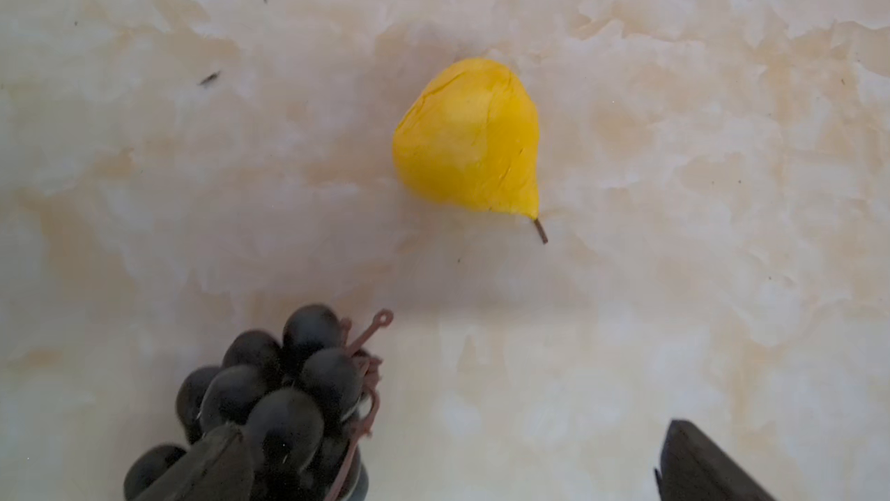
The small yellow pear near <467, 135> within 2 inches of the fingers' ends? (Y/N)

N

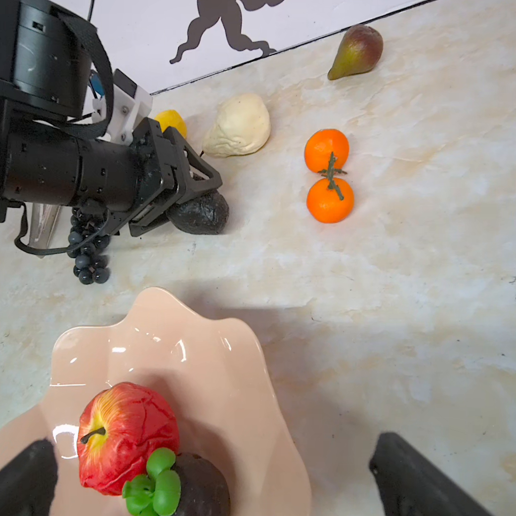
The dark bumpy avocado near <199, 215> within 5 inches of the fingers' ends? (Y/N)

N

